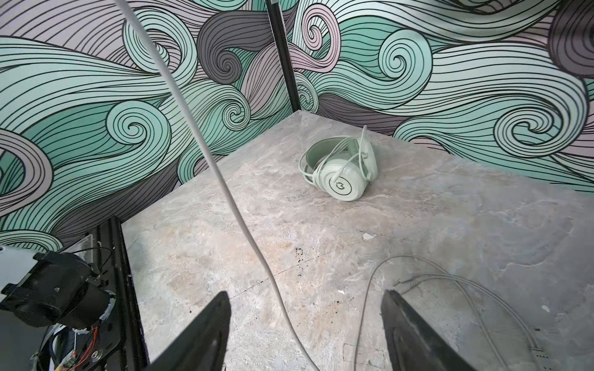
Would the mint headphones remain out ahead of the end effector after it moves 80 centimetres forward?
no

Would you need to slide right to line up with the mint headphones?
yes

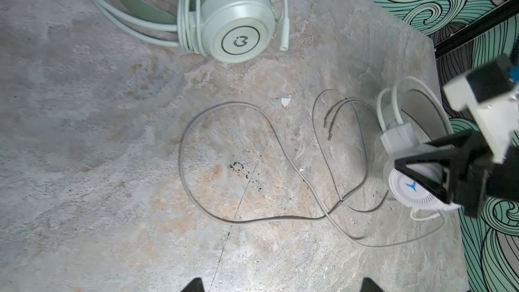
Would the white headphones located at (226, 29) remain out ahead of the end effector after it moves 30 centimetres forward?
no

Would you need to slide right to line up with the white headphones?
no

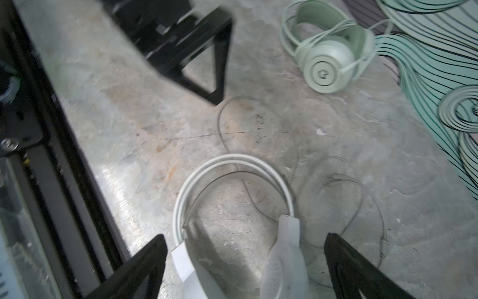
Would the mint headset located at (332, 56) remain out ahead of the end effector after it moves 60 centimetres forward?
no

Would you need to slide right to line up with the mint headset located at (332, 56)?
yes

